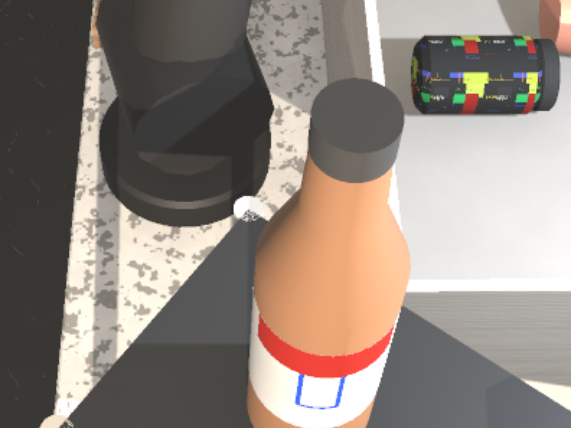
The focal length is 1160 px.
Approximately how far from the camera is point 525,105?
0.95 m

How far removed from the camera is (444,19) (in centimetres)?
104.0

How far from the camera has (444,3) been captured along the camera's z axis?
3.445 ft

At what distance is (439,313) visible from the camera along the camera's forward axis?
0.67 metres

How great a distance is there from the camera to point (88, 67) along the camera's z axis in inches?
39.16

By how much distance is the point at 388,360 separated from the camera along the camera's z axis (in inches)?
22.82

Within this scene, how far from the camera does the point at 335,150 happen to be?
365mm
